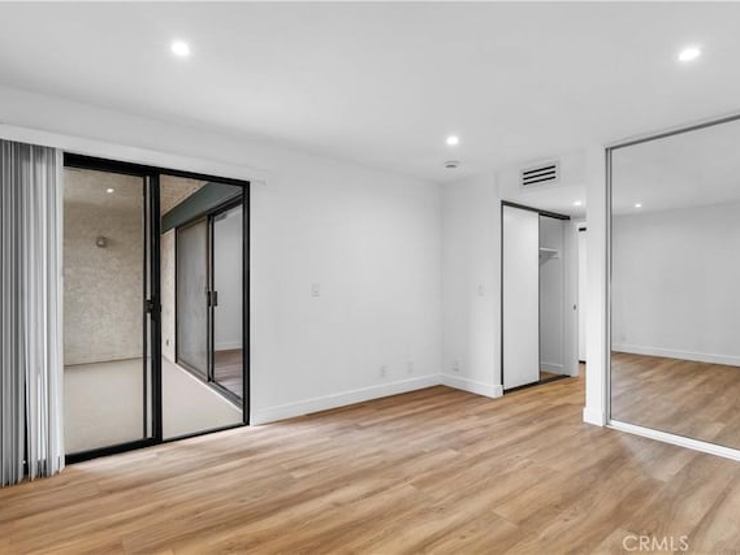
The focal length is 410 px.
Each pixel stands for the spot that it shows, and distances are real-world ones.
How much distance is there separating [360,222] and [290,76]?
2110 millimetres

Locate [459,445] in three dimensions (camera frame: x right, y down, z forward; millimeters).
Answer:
(719, 1347, 3329)

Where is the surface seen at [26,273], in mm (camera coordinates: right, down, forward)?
(-2283, -26, 2692)

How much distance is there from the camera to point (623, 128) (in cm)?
344

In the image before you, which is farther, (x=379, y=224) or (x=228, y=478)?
(x=379, y=224)

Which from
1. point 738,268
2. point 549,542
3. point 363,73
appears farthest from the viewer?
point 738,268

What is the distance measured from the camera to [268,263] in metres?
3.85

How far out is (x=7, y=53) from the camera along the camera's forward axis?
230cm

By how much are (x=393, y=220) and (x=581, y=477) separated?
122 inches

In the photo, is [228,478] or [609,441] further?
[609,441]

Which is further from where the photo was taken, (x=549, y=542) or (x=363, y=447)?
(x=363, y=447)

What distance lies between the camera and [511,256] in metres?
5.05

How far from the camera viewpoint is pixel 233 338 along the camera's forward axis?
4.19 meters

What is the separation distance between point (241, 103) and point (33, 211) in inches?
62.1

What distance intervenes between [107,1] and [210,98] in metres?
0.99

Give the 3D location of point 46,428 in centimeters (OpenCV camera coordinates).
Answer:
(-218, 101, 272)

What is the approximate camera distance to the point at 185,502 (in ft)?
8.02

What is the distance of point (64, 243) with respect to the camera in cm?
297

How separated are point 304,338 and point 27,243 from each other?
2.29 m

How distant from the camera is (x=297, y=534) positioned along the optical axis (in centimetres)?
214

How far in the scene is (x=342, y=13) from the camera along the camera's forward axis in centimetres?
199

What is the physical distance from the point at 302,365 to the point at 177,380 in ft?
5.39

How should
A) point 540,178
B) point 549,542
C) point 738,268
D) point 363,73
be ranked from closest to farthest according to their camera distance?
point 549,542, point 363,73, point 738,268, point 540,178
